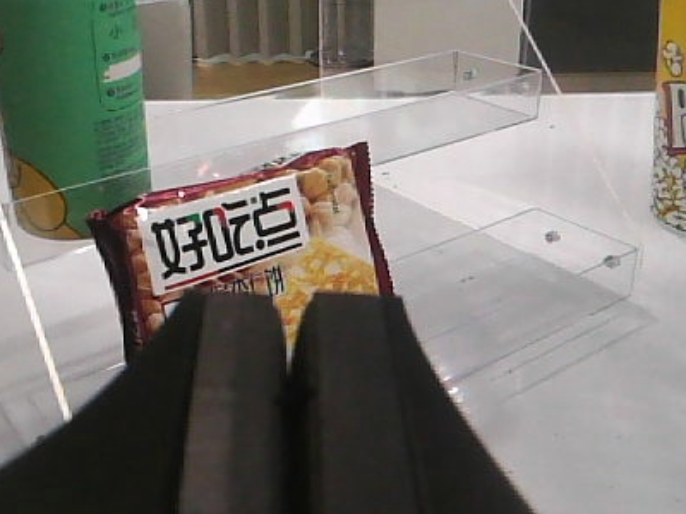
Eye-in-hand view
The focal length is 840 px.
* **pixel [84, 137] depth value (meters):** 0.357
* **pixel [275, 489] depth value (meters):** 0.079
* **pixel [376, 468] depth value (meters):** 0.080
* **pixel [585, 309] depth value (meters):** 0.523
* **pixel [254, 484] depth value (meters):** 0.079
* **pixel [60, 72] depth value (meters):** 0.342
